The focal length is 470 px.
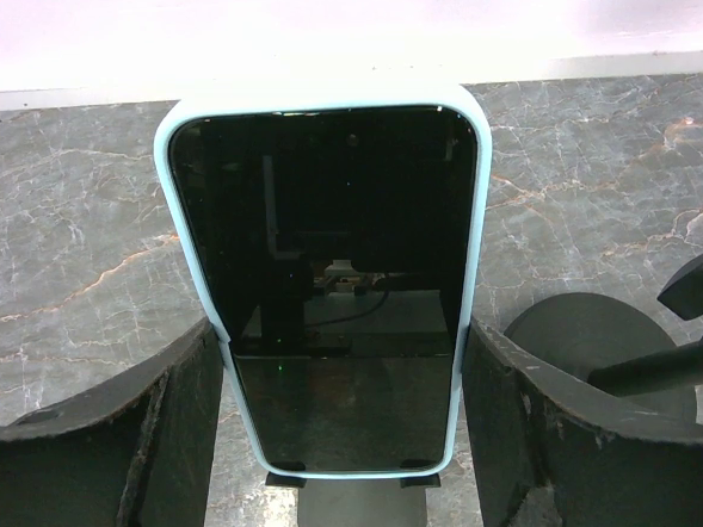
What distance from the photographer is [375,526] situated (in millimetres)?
252

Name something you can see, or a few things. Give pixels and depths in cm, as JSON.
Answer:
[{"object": "black phone stand", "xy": [359, 508], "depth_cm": 25.6}]

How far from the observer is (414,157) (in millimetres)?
102

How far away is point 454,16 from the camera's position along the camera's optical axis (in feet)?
1.112

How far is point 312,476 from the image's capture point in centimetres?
18.4

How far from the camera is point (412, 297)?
0.126m

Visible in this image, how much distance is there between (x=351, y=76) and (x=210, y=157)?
0.116 ft

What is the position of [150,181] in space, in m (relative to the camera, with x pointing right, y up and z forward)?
(-0.145, 0.059, 0.339)

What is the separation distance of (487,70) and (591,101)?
0.080m

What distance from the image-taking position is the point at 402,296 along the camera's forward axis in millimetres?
126

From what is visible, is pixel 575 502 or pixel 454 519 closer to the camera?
pixel 575 502

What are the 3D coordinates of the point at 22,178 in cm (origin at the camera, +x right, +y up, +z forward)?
(-24.5, 6.3, 34.6)

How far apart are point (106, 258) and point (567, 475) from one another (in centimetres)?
31.9

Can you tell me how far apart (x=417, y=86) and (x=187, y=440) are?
93 millimetres

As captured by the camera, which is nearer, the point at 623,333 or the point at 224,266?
the point at 224,266

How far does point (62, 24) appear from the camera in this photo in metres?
0.335

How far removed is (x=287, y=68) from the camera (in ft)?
1.216

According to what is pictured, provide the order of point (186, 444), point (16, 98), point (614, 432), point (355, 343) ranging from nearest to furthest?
point (614, 432) < point (186, 444) < point (355, 343) < point (16, 98)
